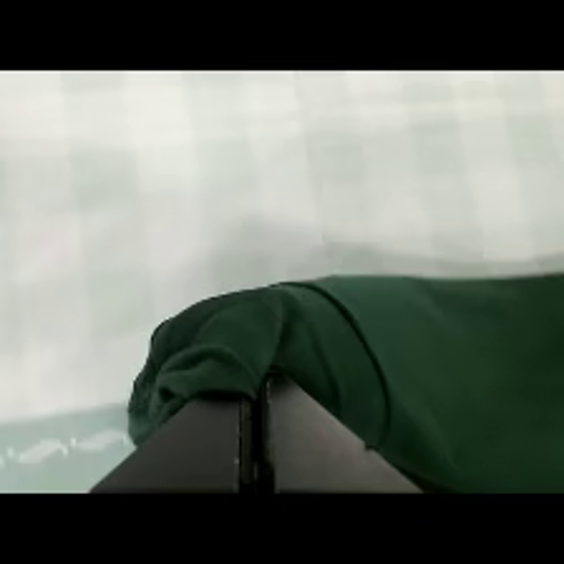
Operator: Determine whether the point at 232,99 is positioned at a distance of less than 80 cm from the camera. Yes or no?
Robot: yes
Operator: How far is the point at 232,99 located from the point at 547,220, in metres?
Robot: roughly 0.242 m
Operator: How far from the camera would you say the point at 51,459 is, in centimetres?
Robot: 34.5 cm from the camera.
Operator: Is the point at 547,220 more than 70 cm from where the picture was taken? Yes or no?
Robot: no
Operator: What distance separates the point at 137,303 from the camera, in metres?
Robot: Depth: 0.370 m.
